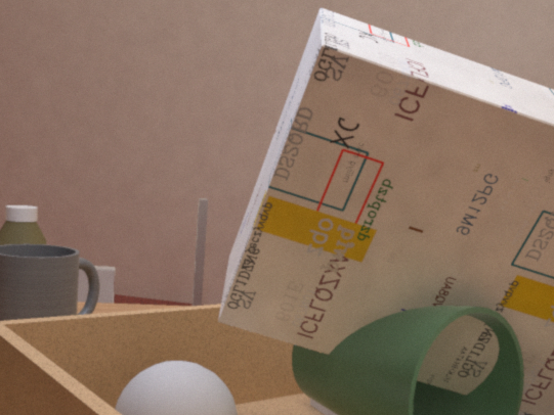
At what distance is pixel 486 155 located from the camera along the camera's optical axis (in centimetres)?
37.0

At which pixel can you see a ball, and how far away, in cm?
[183,412], 38.1 cm

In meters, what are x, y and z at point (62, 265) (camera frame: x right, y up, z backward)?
(-0.168, -0.046, -0.607)

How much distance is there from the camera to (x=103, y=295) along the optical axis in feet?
7.290

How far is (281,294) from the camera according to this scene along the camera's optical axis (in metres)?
0.412

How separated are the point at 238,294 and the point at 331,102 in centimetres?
11.8

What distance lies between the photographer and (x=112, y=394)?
48.5 cm

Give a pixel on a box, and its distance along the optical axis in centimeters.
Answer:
(457,216), 38.6 centimeters

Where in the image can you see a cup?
[388, 375]

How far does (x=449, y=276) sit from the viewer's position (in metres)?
0.402

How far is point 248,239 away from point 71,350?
0.479 ft

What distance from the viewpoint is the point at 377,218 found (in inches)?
15.27

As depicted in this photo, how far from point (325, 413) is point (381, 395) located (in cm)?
15.8

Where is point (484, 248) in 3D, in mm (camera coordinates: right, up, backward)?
(106, -21, -394)

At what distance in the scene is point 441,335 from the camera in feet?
1.379

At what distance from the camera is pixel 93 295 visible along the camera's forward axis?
2.235 feet
